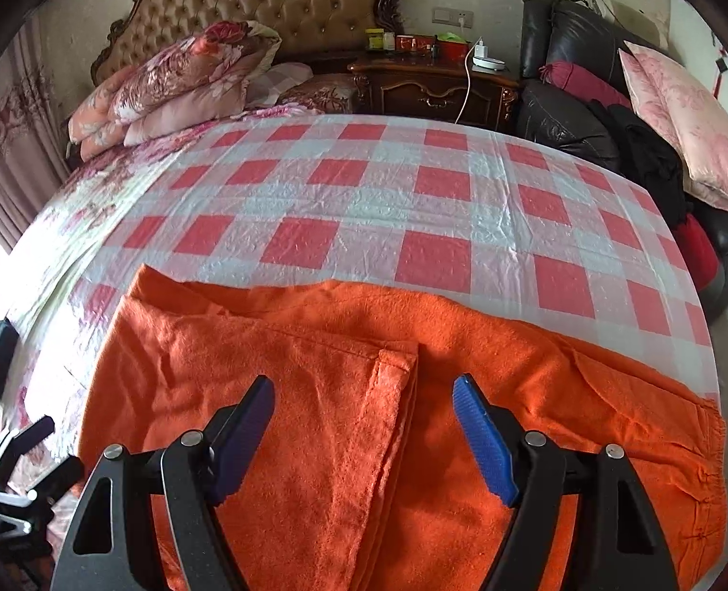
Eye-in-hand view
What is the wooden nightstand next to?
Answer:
The wooden nightstand is next to the bed, beside a black leather seat.
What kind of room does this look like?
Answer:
A bedroom
How far does the camera sit from the surface at column 336, row 397? (Unit: millimeters) Format: JSON
Answer:
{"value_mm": 155}
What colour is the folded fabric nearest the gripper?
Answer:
Bright orange
The pants near column 531, row 370 to the black sofa near column 569, row 107, how far? (Unit: millimeters) Format: JSON
Answer:
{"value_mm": 808}
What's the camera depth reading for the dark wooden nightstand near column 431, row 83? (Unit: millimeters) Format: JSON
Answer:
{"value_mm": 782}
Quick one: the black sofa near column 569, row 107 or the pants near column 531, row 370, which is farther out from the camera? Format: JSON
Answer:
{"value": "black sofa"}
